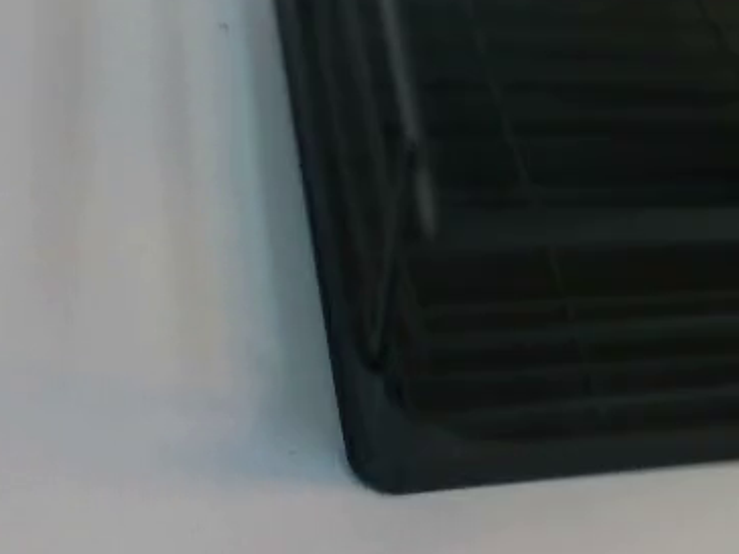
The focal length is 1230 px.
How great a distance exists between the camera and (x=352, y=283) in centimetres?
44.0

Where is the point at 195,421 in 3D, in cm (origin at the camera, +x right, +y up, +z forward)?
(-6.0, -5.0, 43.1)

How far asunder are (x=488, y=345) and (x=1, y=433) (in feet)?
0.545

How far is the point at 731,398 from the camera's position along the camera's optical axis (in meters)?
0.436

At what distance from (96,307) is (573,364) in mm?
175

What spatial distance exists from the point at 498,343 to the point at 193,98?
19.5cm

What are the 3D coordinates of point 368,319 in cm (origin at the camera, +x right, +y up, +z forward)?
(0.0, -1.5, 42.6)

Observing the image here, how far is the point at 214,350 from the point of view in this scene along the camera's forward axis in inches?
17.82

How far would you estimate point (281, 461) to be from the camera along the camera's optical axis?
0.424 m

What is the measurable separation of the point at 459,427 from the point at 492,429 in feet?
0.038

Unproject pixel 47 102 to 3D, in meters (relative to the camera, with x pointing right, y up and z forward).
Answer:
(-0.134, 0.073, 0.524)

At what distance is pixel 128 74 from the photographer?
0.545 m

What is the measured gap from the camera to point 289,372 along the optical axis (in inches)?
17.69

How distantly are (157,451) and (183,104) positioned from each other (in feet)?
0.580

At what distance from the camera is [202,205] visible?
498 millimetres

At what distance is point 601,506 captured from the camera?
0.422 m

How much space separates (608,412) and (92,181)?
0.736ft

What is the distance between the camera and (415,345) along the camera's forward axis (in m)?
0.422
